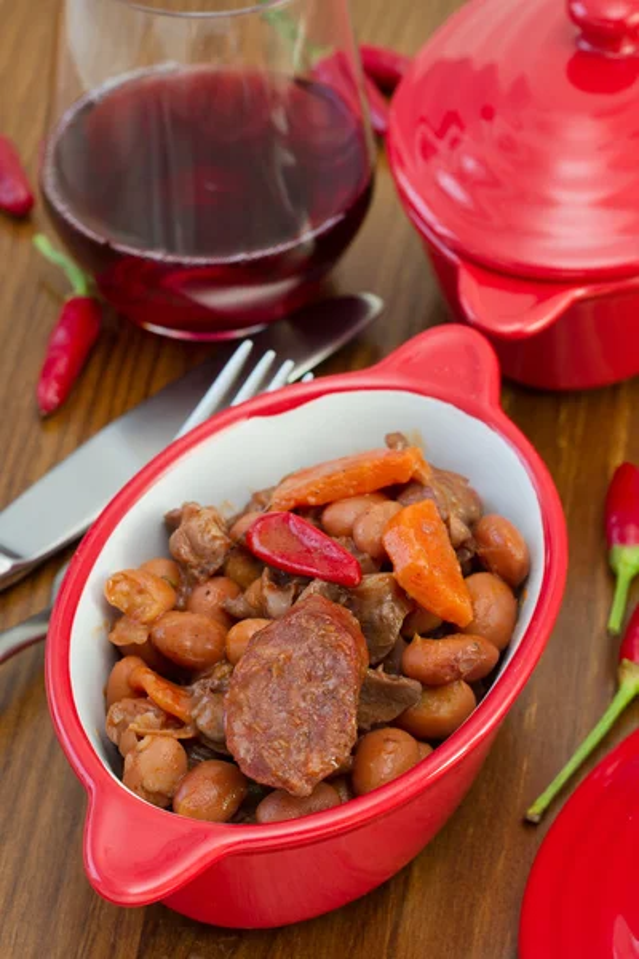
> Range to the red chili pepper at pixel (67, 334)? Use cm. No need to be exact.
52 cm
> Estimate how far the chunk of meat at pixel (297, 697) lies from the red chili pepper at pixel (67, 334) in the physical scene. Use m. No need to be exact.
0.18 m
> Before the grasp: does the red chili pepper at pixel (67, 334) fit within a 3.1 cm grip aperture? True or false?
true
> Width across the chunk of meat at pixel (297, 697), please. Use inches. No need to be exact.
1 in
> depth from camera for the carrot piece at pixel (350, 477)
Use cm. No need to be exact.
42 cm
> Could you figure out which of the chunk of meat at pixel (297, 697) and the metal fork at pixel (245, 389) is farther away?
the metal fork
